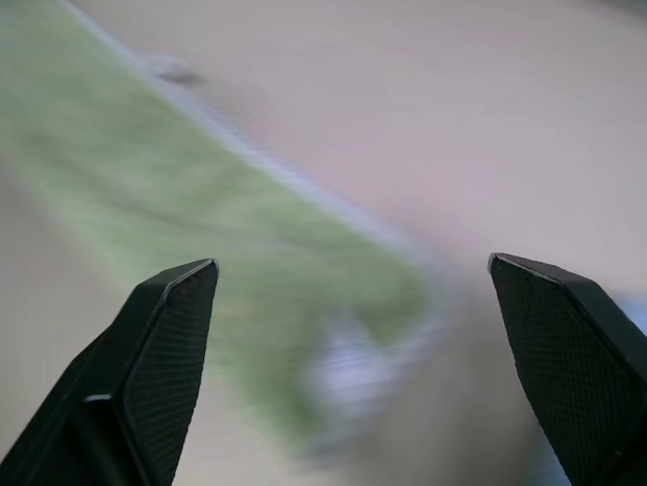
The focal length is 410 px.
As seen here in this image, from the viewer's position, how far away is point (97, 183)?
0.23m

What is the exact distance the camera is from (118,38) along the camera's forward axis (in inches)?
13.05

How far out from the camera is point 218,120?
265mm

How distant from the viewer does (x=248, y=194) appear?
227 mm

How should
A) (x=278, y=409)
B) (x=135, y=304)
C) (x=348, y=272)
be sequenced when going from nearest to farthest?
1. (x=135, y=304)
2. (x=278, y=409)
3. (x=348, y=272)

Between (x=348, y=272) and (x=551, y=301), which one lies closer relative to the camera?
(x=551, y=301)

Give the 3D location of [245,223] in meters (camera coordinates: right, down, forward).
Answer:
(-0.041, -0.010, 0.214)

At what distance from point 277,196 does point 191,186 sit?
0.05m

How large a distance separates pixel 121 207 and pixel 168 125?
70mm

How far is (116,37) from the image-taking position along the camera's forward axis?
333 mm

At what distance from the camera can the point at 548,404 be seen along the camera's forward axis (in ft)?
0.25

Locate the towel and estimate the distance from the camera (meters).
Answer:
(198, 202), 0.224 meters

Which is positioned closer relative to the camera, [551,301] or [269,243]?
[551,301]

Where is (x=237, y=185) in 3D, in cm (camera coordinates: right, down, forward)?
(-4.9, -3.3, 23.1)

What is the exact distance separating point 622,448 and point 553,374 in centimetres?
1.7

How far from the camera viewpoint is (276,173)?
0.775 ft

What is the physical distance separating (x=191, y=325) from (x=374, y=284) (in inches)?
4.48

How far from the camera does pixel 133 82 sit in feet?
0.96
